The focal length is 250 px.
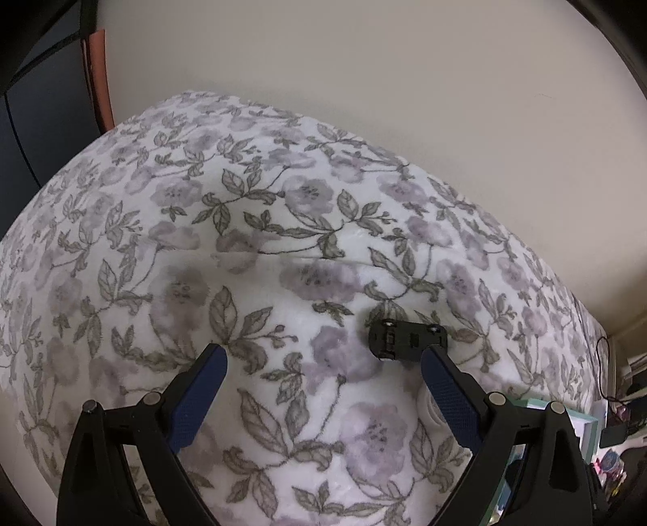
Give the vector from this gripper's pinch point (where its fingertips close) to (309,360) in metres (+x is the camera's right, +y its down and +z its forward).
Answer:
(-0.010, 0.031, 0.062)

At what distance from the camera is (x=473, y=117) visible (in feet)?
0.861

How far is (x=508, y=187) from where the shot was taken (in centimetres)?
30.3

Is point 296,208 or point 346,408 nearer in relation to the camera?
point 346,408

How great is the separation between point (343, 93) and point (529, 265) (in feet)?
1.399

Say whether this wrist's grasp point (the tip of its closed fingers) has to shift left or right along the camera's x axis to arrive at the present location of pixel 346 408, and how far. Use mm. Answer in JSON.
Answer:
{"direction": "right", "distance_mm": 20}

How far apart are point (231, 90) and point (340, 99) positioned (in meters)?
0.264

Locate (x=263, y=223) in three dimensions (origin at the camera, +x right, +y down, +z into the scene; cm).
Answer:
(-6.2, -5.8, 25.2)

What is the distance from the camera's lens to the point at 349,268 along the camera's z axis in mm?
231

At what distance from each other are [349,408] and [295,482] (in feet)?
0.251

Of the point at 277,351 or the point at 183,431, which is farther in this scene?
the point at 277,351

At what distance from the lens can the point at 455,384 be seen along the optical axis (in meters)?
0.078

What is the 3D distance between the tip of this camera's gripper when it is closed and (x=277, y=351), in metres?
0.074

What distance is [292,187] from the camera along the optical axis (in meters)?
0.285

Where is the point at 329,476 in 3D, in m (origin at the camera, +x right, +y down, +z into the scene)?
(0.006, 0.153, 0.148)

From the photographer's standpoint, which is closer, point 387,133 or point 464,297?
point 464,297

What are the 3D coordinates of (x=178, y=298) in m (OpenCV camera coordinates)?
(-0.128, 0.018, 0.195)

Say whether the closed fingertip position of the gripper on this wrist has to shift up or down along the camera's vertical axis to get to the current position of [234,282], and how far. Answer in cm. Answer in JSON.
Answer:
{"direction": "up", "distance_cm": 3.1}

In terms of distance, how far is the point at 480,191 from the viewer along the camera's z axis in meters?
0.336

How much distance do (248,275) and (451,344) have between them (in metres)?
0.203

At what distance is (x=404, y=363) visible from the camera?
0.203 meters

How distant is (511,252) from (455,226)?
0.384ft

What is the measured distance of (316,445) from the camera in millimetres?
159

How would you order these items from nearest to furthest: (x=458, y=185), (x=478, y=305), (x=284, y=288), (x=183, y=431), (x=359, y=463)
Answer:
1. (x=183, y=431)
2. (x=359, y=463)
3. (x=284, y=288)
4. (x=478, y=305)
5. (x=458, y=185)

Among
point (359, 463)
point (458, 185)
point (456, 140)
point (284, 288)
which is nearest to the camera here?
point (359, 463)

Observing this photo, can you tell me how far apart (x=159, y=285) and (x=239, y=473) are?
0.177 meters

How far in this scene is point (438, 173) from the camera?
1.173ft
